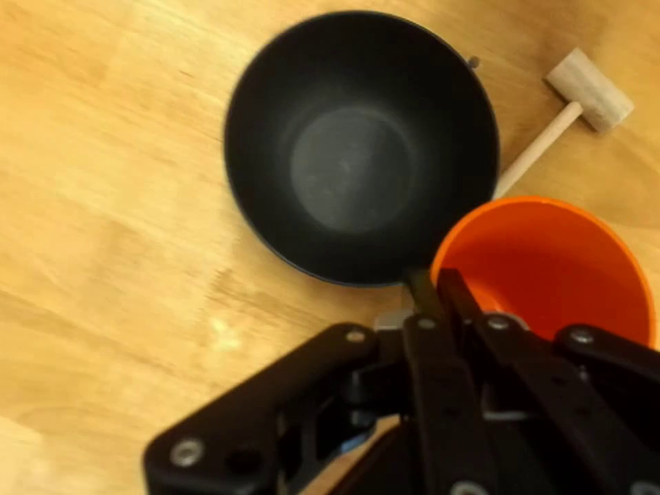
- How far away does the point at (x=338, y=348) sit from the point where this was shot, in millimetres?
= 115
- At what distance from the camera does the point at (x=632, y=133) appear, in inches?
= 15.7
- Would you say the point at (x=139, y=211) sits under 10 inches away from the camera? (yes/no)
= No
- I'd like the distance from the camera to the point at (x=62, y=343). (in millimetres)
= 358
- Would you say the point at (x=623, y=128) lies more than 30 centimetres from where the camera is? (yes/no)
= Yes
